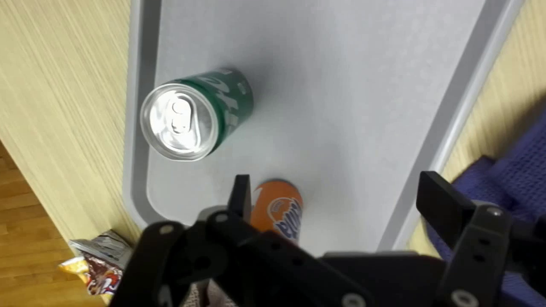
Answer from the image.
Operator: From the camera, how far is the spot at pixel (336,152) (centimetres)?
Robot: 30.6 cm
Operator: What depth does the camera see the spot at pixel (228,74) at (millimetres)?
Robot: 262 mm
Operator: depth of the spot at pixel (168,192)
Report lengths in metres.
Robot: 0.351 m
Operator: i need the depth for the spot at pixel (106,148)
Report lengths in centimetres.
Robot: 34.6 cm
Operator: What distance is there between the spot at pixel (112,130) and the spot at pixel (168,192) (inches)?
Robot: 3.5 in
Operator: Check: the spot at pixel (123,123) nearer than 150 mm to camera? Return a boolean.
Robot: False
